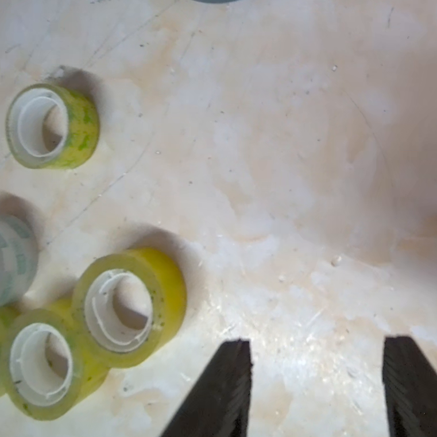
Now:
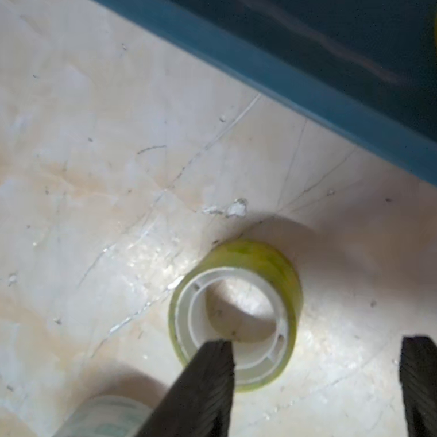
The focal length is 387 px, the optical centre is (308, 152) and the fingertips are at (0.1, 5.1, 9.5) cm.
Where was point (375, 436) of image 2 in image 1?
[151, 209]
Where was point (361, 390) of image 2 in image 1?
[139, 178]
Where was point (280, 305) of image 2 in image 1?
[65, 109]
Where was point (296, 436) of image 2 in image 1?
[103, 220]
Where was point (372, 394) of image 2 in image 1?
[146, 180]
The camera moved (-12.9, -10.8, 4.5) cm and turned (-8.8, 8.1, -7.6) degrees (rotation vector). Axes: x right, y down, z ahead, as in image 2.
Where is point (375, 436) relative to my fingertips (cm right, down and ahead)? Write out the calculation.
Same point in image 1: (151, 209)
Lens distortion: small
Without the rotation = (151, 209) rotated by (8.8, -8.1, 7.6) degrees = (82, 125)
Shift in y = 125 - 436 = -311 px
Pixels from centre = 125 - 152 = -27 px
Depth = (focal length * move down - pixels from centre * move ahead) / shift = (387 * (-10.8) - (-27) * 4.5) / (-311) = (-4179.6 - (-121.5)) / (-311) = -4058.1 / (-311) = 13.0 cm
Right of the camera ≈ 2.3 cm
Down from the camera ≈ 8.9 cm
Offset = (right, down, depth) - fingertips = (2.3, 8.9, 13.0) - (0.1, 5.1, 9.5) = (2.2, 3.8, 3.5) cm
Would the fingertips close on that exact spot? no
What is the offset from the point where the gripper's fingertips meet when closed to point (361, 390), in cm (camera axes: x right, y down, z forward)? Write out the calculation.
Same point in image 1: (139, 178)
Lens distortion: small
Without the rotation = (139, 178) rotated by (8.8, -8.1, 7.6) degrees = (70, 90)
Shift in y = 90 - 390 = -300 px
Pixels from centre = 90 - 152 = -62 px
Depth = (focal length * move down - pixels from centre * move ahead) / shift = (387 * (-10.8) - (-62) * 4.5) / (-300) = (-4179.6 - (-279)) / (-300) = -3900.6 / (-300) = 13.0 cm
Right of the camera ≈ 1.8 cm
Down from the camera ≈ 7.5 cm
Offset = (right, down, depth) - fingertips = (1.8, 7.5, 13.0) - (0.1, 5.1, 9.5) = (1.7, 2.4, 3.5) cm
Would the fingertips close on that exact spot? no
